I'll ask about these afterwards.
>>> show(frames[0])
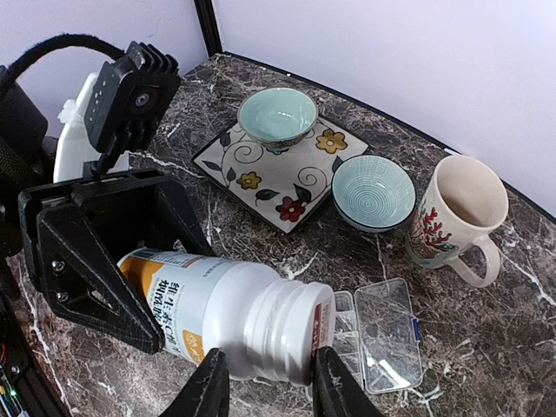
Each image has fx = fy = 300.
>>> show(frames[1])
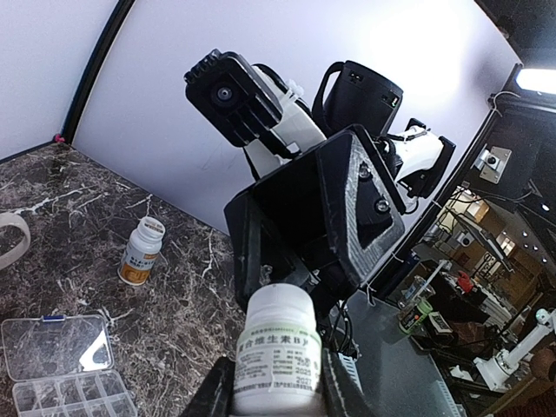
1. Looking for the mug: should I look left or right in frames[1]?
Left
